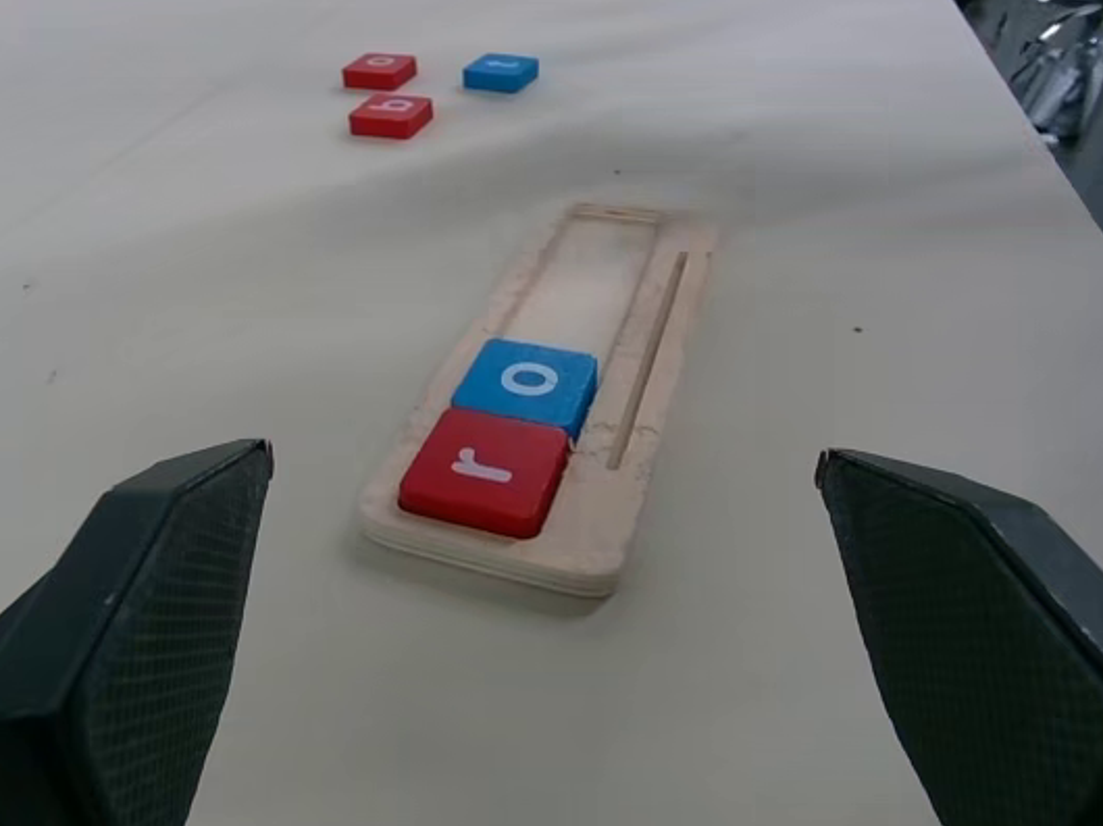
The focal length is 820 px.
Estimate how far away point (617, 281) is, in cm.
24.6
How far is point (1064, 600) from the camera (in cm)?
6.3
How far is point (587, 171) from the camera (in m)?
0.323
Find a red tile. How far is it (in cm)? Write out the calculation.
Position in the image: (485, 471)
Edge pixels: (418, 454), (556, 487)
Apparent span = √((556 − 418)² + (487 − 454)²) = 142 px
True span ≈ 3.0 cm
Depth = focal length × true span ÷ apparent span = 820 × 3.0 ÷ 142 = 17.3 cm
